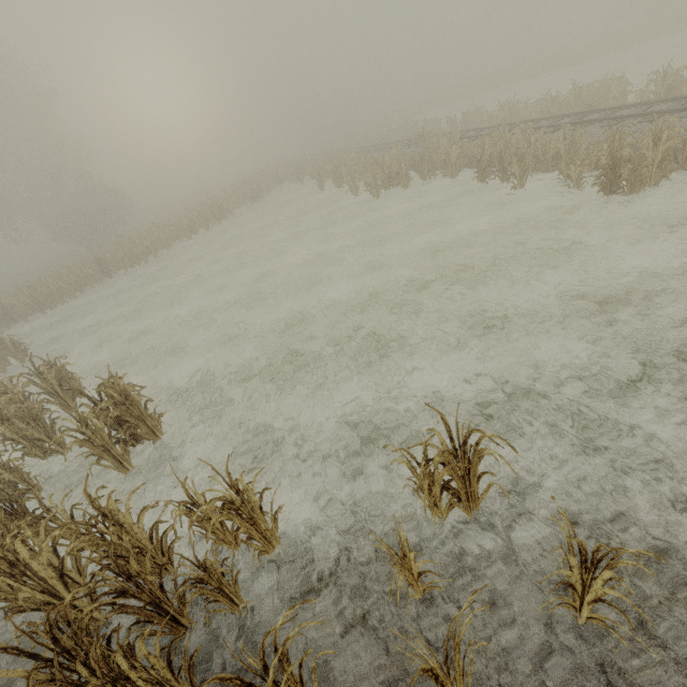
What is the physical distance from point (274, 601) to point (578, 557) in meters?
3.46

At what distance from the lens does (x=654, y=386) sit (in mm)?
4910

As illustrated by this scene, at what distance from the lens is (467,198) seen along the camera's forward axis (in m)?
14.7

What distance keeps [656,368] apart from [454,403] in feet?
9.68

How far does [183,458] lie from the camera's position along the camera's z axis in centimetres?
689

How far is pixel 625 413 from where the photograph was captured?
472 centimetres

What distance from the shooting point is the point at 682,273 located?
6.70m

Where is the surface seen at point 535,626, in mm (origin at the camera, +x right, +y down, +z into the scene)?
(1821, 2687, 3264)

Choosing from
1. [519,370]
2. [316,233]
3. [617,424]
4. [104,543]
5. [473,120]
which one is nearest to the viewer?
[104,543]

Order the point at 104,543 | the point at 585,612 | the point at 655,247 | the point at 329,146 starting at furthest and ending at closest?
the point at 329,146
the point at 655,247
the point at 104,543
the point at 585,612

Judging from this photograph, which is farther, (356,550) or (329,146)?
(329,146)

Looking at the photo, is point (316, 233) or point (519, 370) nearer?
point (519, 370)

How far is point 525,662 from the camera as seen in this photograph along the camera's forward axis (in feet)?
10.1

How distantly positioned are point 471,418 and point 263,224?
846 inches

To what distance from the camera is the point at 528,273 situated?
27.8 feet

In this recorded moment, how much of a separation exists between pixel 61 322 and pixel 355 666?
2256 centimetres

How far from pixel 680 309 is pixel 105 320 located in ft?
66.8

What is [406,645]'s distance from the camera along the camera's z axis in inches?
136

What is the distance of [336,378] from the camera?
294 inches

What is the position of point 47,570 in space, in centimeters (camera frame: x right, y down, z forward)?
(-353, 271, 410)
